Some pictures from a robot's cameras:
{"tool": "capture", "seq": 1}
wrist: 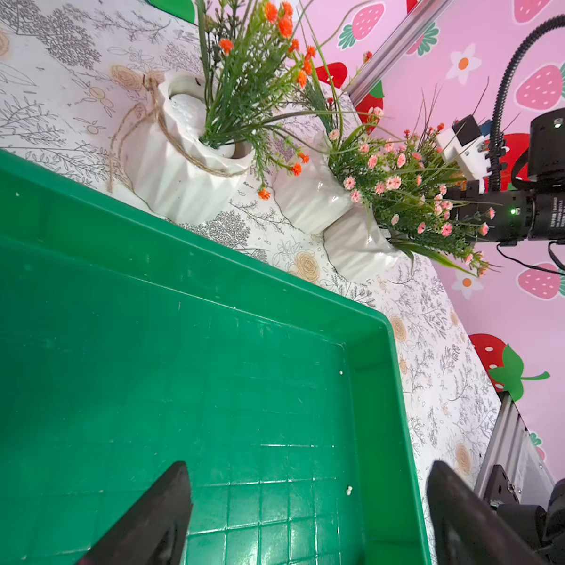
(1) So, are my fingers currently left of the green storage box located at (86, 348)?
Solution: no
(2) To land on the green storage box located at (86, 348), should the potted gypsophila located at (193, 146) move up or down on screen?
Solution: down
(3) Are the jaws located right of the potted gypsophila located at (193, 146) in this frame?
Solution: yes
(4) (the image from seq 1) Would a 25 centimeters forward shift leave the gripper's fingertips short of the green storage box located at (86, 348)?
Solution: no
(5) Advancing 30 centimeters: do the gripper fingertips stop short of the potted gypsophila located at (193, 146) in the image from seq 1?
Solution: no
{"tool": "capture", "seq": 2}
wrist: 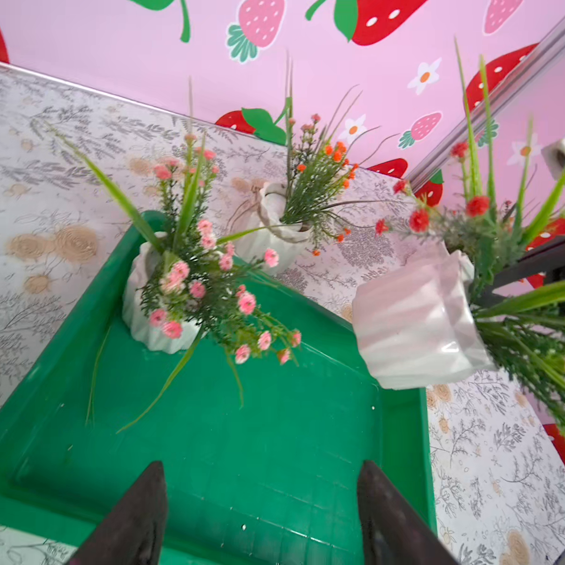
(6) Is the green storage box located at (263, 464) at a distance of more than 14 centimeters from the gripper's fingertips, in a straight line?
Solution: yes
